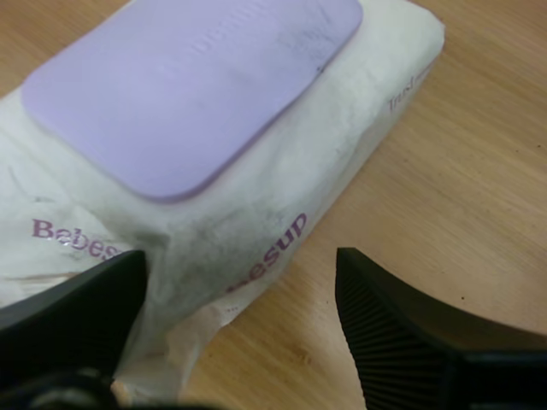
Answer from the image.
(1) Please give distance of point (61, 40) from point (108, 185). Use centimeters.
Solution: 17.3 cm
(2) Estimate the distance between the camera and point (108, 185). Use centimeters.
Solution: 9.1 cm
(3) What's the range from the camera to point (501, 193)? Use centimeters.
Solution: 18.8 cm
(4) Find the distance between point (501, 193) and point (356, 228). Use centimeters.
Solution: 8.9 cm
